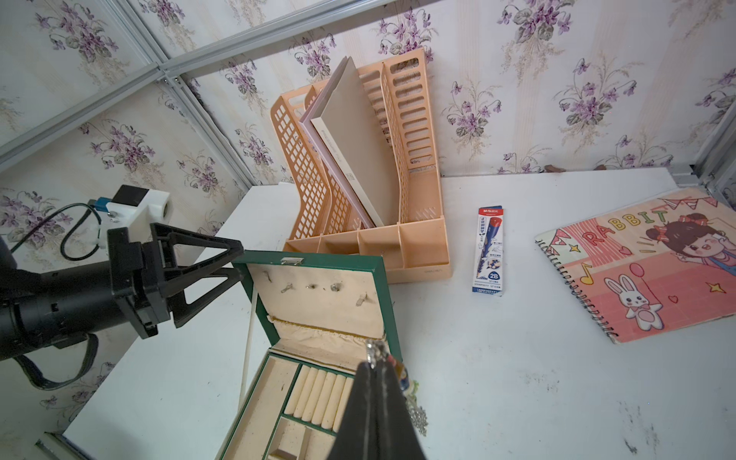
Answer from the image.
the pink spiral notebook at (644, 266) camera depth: 15.8 in
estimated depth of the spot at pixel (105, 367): 24.1 in
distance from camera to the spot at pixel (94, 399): 21.5 in
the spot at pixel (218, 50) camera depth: 23.7 in
